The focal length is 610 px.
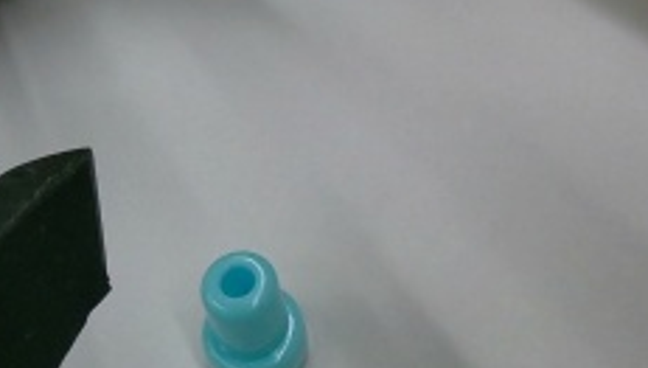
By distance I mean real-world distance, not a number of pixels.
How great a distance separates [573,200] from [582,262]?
0.073 ft

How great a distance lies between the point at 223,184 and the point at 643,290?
0.13 m

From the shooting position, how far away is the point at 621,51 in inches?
9.10

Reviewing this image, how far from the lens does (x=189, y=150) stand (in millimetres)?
214

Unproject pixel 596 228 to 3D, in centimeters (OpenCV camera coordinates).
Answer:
(8.2, 1.3, 18.3)

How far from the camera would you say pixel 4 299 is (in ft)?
0.23

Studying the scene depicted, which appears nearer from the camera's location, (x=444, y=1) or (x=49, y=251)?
(x=49, y=251)

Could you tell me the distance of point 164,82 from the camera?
0.776 ft

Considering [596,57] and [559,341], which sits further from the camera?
[596,57]

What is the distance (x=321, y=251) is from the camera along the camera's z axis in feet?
0.61

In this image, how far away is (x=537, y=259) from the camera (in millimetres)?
178

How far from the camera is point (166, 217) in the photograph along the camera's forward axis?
19.6 centimetres

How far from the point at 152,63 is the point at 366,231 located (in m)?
0.12

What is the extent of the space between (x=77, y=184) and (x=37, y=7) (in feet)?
0.75

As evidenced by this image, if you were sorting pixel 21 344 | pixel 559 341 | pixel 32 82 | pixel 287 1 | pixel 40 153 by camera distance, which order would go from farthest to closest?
pixel 287 1, pixel 32 82, pixel 40 153, pixel 559 341, pixel 21 344

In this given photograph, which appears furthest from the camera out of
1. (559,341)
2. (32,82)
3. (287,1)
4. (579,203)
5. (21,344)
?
(287,1)

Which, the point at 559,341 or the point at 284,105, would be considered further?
the point at 284,105

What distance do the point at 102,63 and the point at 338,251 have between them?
5.24 inches

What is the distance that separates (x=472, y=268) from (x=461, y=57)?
9.3 cm

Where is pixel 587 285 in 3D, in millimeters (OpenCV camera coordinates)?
(74, 28, 172)

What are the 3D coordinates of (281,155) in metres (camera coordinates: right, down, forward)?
(-0.014, -0.010, 0.209)

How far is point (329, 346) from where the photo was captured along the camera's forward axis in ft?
0.55

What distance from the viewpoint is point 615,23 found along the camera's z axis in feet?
0.79
